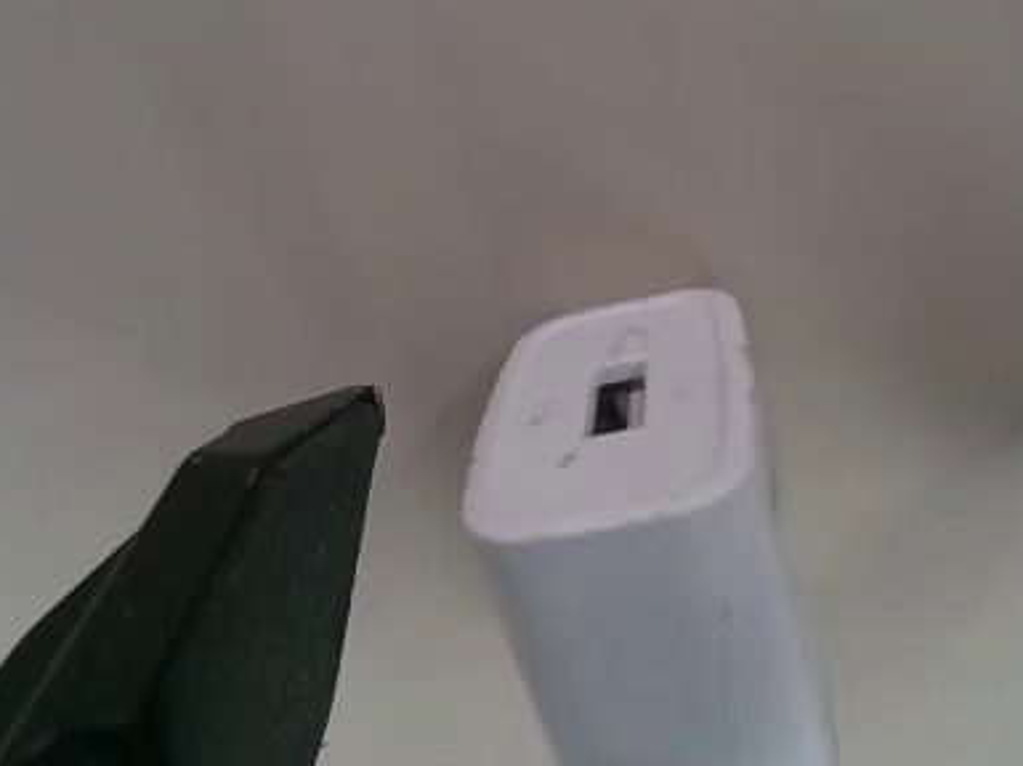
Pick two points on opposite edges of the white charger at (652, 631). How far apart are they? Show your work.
Real size ≈ 2.3 cm
Endpoints: (516, 662), (796, 600)
Size in the image = √((796 − 516)² + (662 − 600)²) = 287 px
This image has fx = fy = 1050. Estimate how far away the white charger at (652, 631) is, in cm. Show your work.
Distance from the camera = focal length × real size ÷ size in the image = 1050 × 2.3 ÷ 287 = 8.4 cm
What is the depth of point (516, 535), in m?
0.079
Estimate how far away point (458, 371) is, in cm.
10.7
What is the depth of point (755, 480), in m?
0.081
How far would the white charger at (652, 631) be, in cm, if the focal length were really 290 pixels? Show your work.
Distance from the camera = focal length × real size ÷ size in the image = 290 × 2.3 ÷ 287 = 2.3 cm
